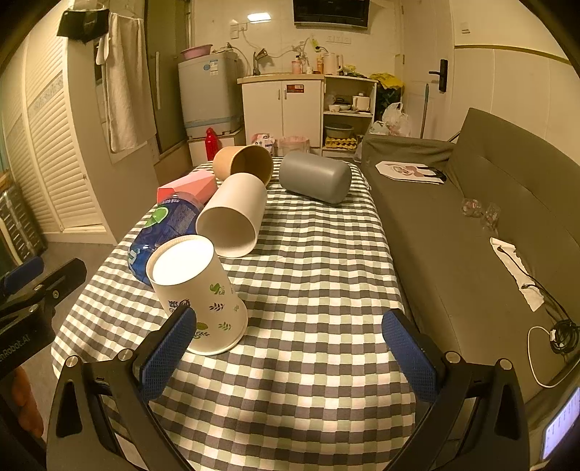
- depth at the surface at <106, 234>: 103.6 cm
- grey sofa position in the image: <471, 225>
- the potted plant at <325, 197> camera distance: Potted plant not visible
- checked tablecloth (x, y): <319, 275>
